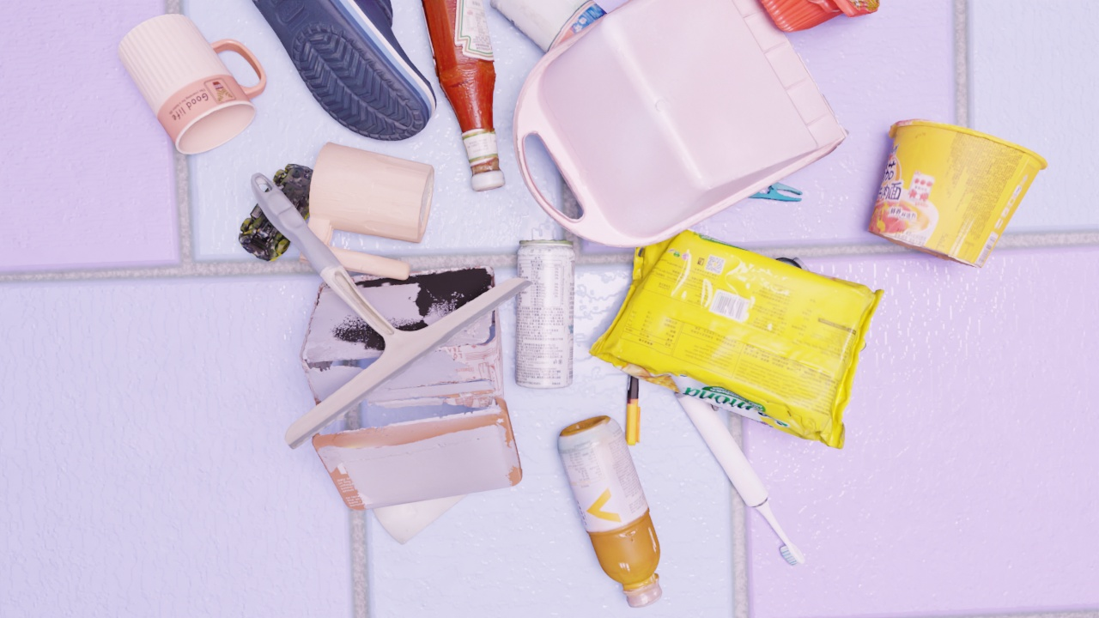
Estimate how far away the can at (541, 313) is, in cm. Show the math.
Edge pixels: (546, 240), (543, 388)
Physical size ≈ 14.8 cm
Apparent size = sqrt((546 - 543)^2 + (388 - 240)^2) = 148 px
Focal length ≈ 790 px
Distance = focal length * physical size / apparent size = 790 * 14.8 / 148 = 79.0 cm
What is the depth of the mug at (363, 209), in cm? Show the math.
Edge pixels: (309, 198), (427, 225)
Physical size ≈ 11.8 cm
Apparent size = sqrt((427 - 309)^2 + (225 - 198)^2) = 121 px
Distance = focal length * physical size / apparent size = 790 * 11.8 / 121 = 77.0 cm
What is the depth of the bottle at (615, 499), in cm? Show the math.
Edge pixels: (581, 420), (645, 606)
Physical size ≈ 19.7 cm
Apparent size = sqrt((645 - 581)^2 + (606 - 420)^2) = 197 px
Distance = focal length * physical size / apparent size = 790 * 19.7 / 197 = 79.0 cm
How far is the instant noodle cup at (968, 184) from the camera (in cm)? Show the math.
Edge pixels: (890, 127), (1039, 173)
Physical size ≈ 14.8 cm
Apparent size = sqrt((1039 - 890)^2 + (173 - 127)^2) = 156 px
Distance = focal length * physical size / apparent size = 790 * 14.8 / 156 = 74.9 cm
